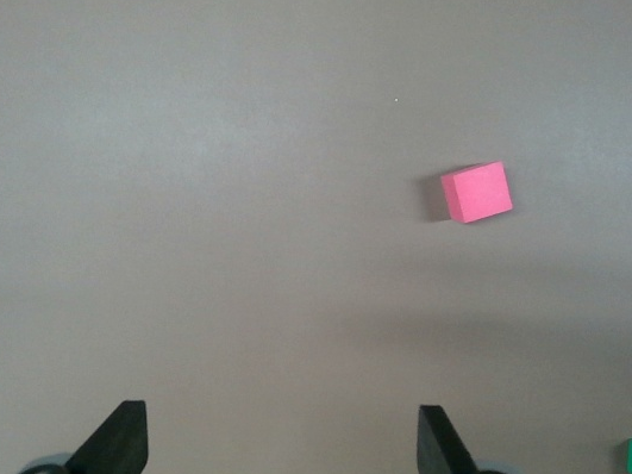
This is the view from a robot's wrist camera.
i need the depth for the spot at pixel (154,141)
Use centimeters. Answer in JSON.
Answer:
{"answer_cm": 61.3}
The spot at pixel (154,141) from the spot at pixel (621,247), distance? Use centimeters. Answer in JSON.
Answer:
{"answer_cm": 63.6}
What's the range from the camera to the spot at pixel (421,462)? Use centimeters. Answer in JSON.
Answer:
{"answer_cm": 15.2}
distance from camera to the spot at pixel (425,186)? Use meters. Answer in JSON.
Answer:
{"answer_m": 0.609}
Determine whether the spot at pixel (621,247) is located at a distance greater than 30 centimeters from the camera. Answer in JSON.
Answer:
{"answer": true}
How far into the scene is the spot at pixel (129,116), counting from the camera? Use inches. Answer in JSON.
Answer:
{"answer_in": 24.0}
